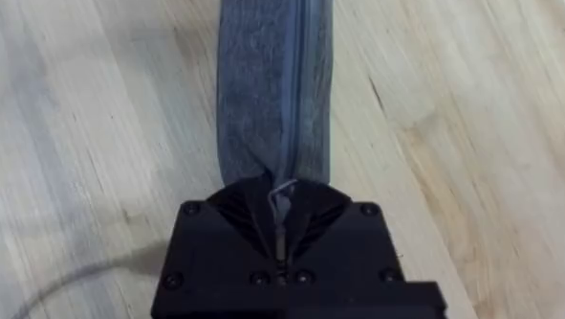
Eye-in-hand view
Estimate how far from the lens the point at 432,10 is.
31.1 centimeters.
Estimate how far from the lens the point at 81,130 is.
23.8 centimeters.
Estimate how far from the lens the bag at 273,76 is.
20.1 centimeters.
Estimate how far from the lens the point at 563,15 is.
34.0 centimeters.
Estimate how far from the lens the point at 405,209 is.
27.5 centimeters.
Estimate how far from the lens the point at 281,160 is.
19.8 centimeters.
